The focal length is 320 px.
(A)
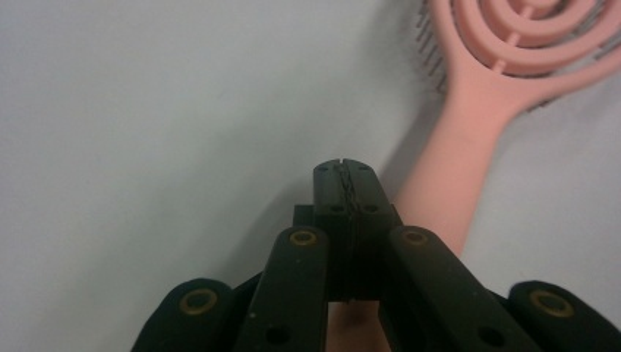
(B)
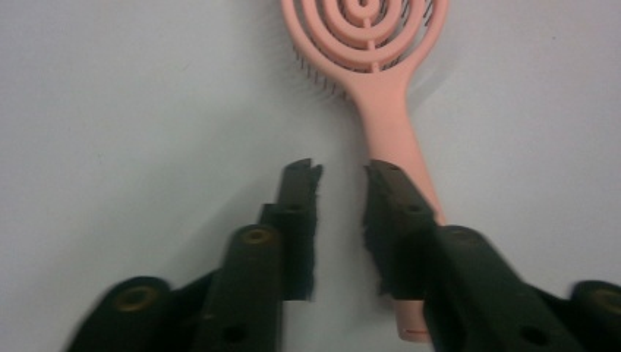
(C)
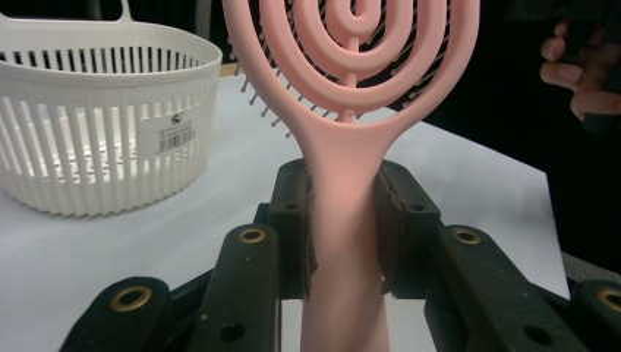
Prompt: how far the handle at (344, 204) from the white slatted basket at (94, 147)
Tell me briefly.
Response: About 0.164 metres.

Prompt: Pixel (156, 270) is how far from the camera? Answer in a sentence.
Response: It's about 0.193 metres away.

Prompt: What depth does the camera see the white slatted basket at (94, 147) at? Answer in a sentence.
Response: That's 0.182 metres.

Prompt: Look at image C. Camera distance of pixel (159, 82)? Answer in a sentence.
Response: The depth is 0.185 metres.

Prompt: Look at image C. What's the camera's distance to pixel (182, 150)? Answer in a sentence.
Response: I'd estimate 0.231 metres.

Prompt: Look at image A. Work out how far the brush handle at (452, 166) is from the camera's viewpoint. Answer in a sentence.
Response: It's roughly 0.104 metres from the lens.

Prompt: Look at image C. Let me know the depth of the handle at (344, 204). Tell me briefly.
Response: Depth: 0.091 metres.

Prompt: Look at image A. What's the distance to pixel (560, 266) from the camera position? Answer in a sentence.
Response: It's roughly 0.113 metres from the lens.

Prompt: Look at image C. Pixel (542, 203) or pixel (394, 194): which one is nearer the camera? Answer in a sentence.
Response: I'd say pixel (394, 194).

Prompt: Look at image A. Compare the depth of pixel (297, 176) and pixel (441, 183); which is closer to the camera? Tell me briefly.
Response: Should be pixel (441, 183).

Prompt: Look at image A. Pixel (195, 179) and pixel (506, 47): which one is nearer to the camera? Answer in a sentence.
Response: Pixel (506, 47) is the nearer one.

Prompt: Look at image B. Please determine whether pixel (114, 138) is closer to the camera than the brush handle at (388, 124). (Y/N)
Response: N

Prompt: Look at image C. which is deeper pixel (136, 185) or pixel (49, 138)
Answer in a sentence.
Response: Pixel (136, 185) is the farther one.

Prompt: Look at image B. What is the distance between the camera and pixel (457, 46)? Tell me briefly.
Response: 0.169 metres from the camera.

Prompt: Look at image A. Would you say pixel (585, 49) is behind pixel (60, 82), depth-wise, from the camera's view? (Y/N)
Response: N

